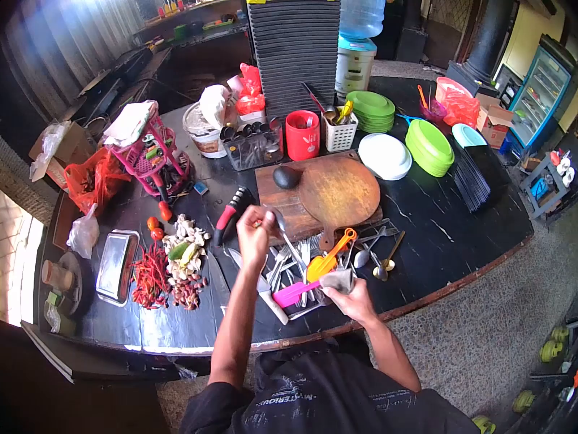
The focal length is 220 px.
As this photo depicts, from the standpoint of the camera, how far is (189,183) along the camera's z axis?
0.80 m

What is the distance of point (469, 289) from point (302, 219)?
1.61 m

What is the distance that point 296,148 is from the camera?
75.9 centimetres

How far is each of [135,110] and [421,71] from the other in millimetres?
3786

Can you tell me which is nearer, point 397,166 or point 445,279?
point 445,279

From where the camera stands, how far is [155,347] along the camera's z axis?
20.65 inches

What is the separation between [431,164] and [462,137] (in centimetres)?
28.3

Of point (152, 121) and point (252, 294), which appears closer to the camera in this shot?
point (252, 294)

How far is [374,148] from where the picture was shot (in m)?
0.77

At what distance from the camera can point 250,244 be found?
1.379ft

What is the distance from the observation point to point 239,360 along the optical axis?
0.37m

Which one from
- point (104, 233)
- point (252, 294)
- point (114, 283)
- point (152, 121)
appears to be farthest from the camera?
point (104, 233)

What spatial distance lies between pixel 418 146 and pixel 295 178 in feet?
1.68

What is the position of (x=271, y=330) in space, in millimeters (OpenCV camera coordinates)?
(-50, 314, 556)

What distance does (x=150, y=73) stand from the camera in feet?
4.86

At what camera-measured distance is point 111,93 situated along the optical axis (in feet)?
3.73

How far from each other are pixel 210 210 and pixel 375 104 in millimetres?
799

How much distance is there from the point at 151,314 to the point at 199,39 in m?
2.76

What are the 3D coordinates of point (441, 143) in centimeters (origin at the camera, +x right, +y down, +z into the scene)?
(59.2, -28.3, 67.6)

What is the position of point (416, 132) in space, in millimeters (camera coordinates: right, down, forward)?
(509, -336, 735)

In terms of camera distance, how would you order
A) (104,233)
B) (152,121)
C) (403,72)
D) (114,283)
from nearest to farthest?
(152,121)
(114,283)
(104,233)
(403,72)

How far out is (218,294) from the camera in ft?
2.00

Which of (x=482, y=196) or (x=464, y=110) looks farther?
(x=464, y=110)
